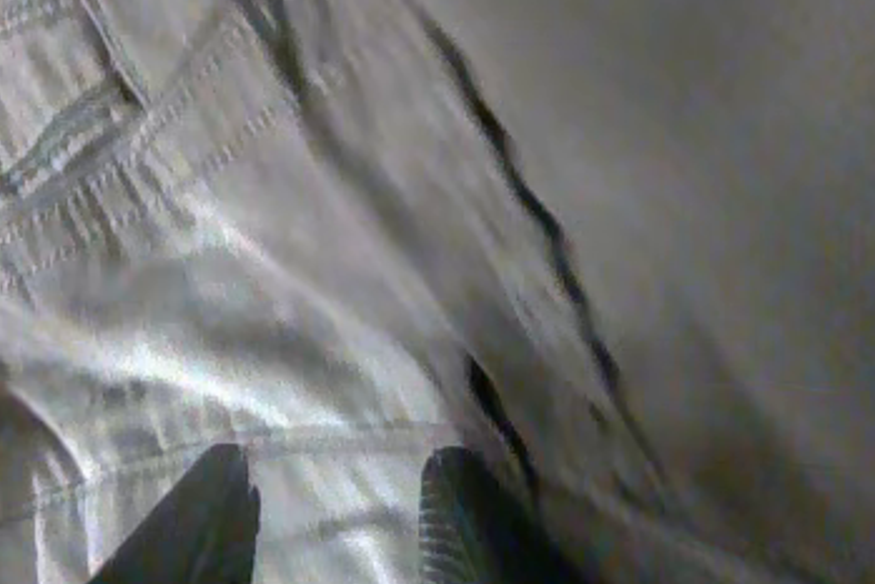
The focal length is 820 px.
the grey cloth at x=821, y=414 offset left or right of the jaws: Right by 50 millimeters
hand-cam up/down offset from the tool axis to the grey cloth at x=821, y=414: Up by 16 millimeters
